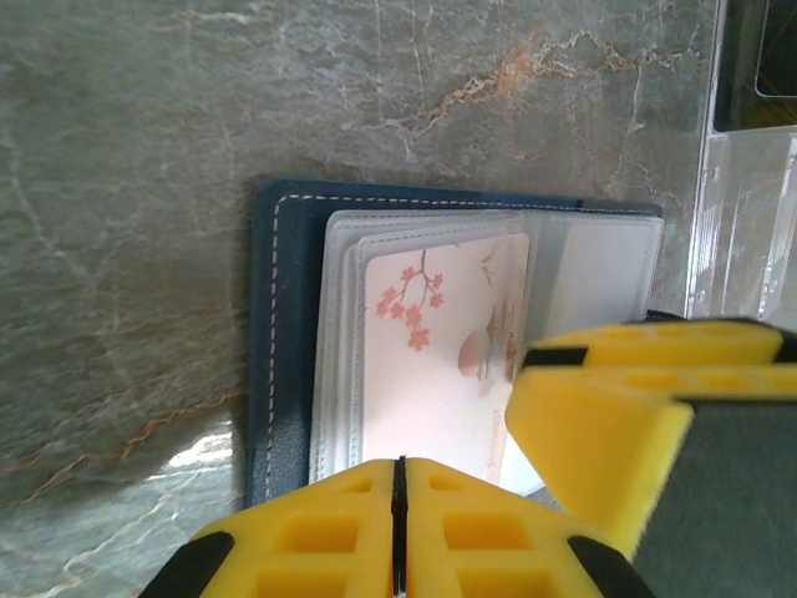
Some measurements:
Q1. Please give the horizontal and the vertical move that line up the jaws with the card holder at (x=292, y=214).
A1. The gripper is lined up with the card holder at (x=292, y=214) once it moves 20 millimetres left and 46 millimetres up.

Q2. After going 19 millimetres forward, am I still short of the pink card? True or false?
A2. true

Q3. How far do the fingertips need to slide left or right to match up with the pink card?
A3. Measured sideways from the fingers, the position of the pink card is 11 millimetres right.

Q4. tcp to the card holder at (x=292, y=214) along the approach axis, how far
A4. The approach depth from the fingertips to the card holder at (x=292, y=214) is about 21 millimetres.

Q5. In the image seen by the wrist camera, must the arm shift upward or downward to aim at the pink card?
A5. To line up on the pink card, the camera view shows the gripper should go up.

